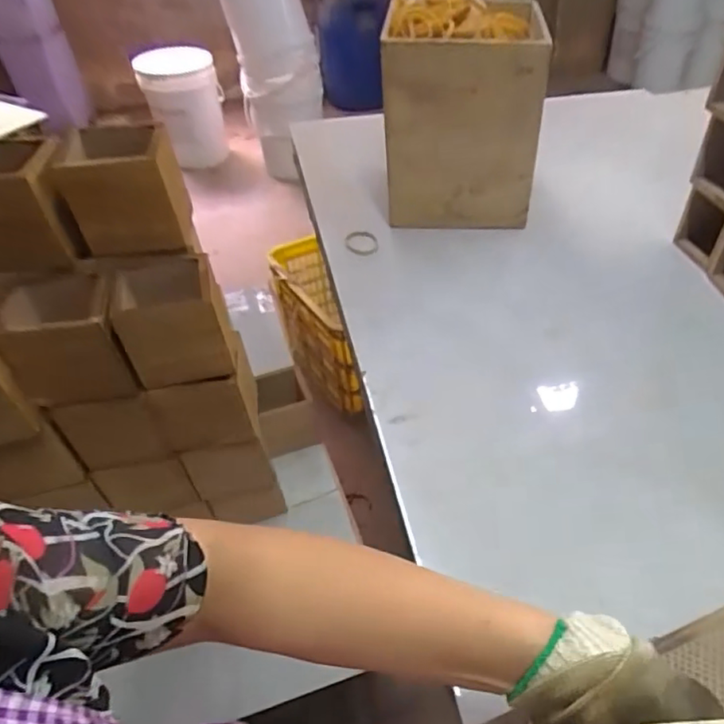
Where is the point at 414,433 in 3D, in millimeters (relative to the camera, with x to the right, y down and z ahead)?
(55, 74, 576)

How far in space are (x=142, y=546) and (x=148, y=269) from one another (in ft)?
1.174

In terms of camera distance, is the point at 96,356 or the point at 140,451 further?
the point at 140,451

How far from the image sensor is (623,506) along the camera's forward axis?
484mm

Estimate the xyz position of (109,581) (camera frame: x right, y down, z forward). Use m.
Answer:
(-0.129, 0.115, 0.303)

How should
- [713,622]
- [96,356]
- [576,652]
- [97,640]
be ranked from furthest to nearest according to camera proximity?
[96,356], [713,622], [97,640], [576,652]

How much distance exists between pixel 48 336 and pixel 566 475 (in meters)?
0.477

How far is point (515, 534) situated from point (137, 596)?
30.4 cm

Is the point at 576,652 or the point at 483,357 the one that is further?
the point at 483,357

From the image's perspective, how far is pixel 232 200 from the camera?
264.2cm

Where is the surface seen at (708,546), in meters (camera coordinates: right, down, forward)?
(0.300, 0.158, 0.449)

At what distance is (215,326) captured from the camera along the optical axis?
582 millimetres

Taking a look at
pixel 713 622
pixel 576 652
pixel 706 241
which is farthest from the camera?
pixel 706 241

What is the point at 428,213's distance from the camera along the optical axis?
878 mm

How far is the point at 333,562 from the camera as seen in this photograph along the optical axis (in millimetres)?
334

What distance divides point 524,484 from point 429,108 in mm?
514

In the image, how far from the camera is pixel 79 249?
0.628 metres

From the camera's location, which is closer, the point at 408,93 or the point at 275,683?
the point at 275,683

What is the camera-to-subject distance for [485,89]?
0.754 metres

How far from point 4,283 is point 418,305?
0.439 meters

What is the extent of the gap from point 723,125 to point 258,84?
202.8 cm

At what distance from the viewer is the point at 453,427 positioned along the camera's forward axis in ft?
1.881

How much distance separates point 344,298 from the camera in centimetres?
78.0
